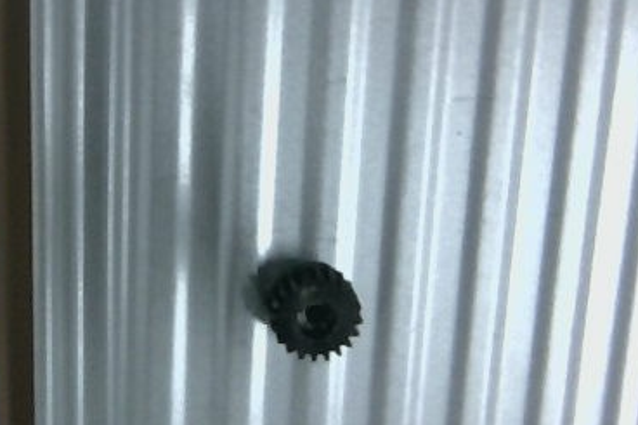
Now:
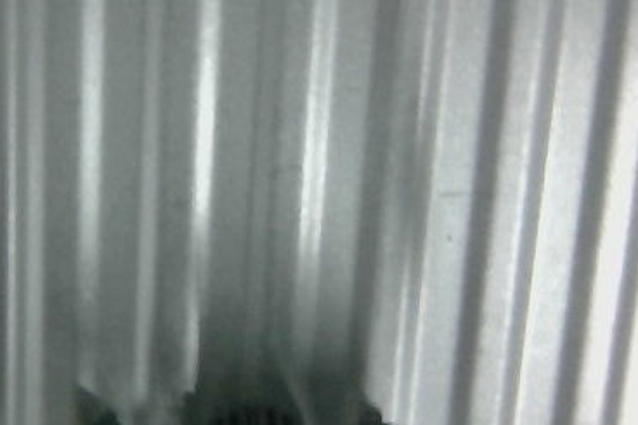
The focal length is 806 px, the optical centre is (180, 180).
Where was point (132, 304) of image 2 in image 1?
[219, 187]
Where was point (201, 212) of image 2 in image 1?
[271, 116]
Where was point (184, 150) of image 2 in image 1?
[258, 68]
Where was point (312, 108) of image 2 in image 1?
[355, 34]
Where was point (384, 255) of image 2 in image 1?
[409, 147]
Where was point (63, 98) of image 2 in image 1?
[167, 29]
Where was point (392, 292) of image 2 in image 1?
[416, 175]
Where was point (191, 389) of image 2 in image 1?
[263, 253]
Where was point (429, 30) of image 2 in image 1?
out of view
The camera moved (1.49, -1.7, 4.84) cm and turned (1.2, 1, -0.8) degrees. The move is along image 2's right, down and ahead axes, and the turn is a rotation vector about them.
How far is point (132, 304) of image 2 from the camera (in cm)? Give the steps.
Match in image 1: (219, 187)
Lens distortion: small
Without the rotation = (219, 187) rotated by (-1.2, -1, 0.8) degrees = (205, 204)
Parallax in y = 204 − 304 = -100 px
Pixels from centre = 204 − 180 = 24 px
Depth = (focal length × move down − pixels from centre × move ahead) / parallax = (806 × (-1.7) − 24 × 4.84) / (-100) = (-1370.2 − 116.16) / (-100) = -1486.36 / (-100) = 14.9 cm
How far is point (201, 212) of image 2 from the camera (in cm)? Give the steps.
Match in image 1: (271, 116)
Lens distortion: small
Without the rotation = (271, 116) rotated by (-1.2, -1, 0.8) degrees = (257, 134)
Parallax in y = 134 − 212 = -78 px
Pixels from centre = 134 − 180 = -46 px
Depth = (focal length × move down − pixels from centre × move ahead) / parallax = (806 × (-1.7) − (-46) × 4.84) / (-78) = (-1370.2 − (-222.64)) / (-78) = -1147.56 / (-78) = 14.7 cm
